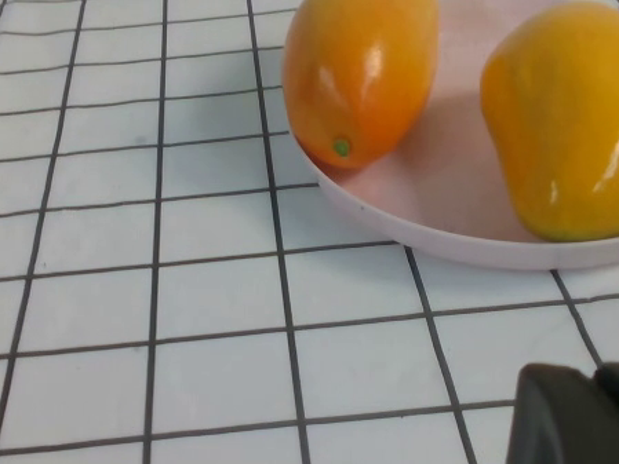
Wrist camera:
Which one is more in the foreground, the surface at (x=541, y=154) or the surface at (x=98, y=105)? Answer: The surface at (x=541, y=154) is in front.
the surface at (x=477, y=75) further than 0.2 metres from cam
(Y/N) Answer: Y
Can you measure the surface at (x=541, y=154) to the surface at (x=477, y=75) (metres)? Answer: Roughly 0.124 metres.
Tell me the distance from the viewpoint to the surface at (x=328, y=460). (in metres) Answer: Roughly 0.249 metres from the viewpoint.
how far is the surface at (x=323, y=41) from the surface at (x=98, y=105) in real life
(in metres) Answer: That's roughly 0.142 metres.
